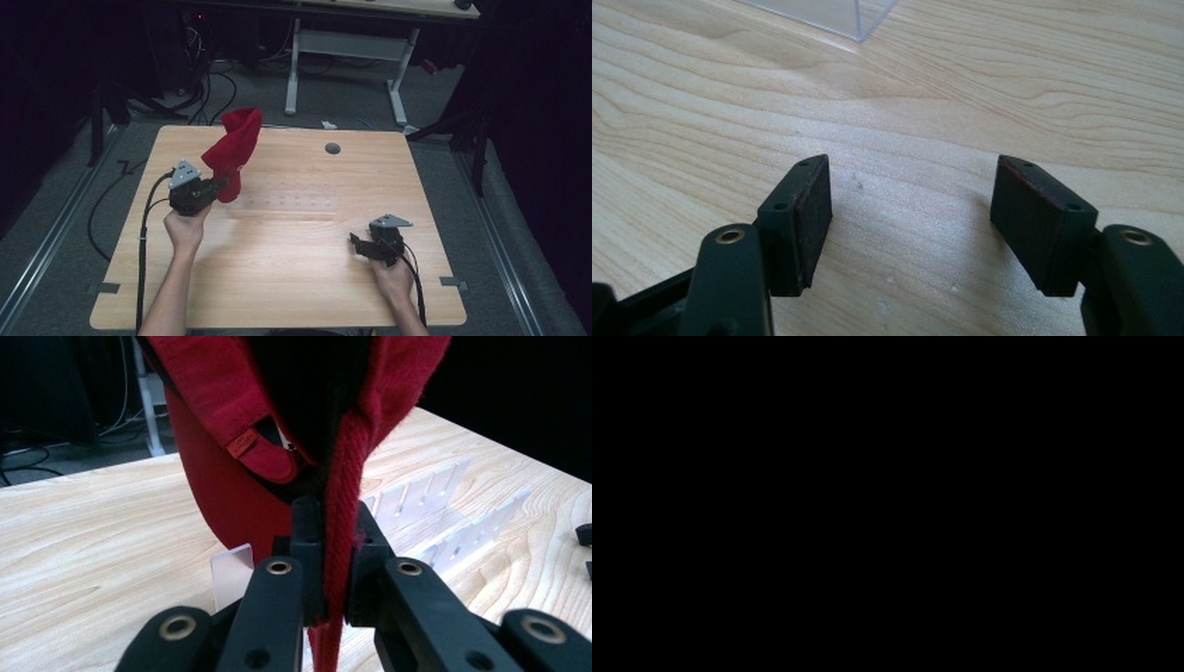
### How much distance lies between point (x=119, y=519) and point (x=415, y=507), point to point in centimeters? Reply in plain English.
Looks like 30.0 cm.

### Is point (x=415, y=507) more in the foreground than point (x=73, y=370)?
Yes

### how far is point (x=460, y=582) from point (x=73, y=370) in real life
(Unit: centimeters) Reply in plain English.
That's roughly 141.4 cm.

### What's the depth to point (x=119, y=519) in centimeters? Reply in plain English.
29.3 cm or so.

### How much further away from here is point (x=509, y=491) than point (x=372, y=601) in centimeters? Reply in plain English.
Estimated 33.3 cm.

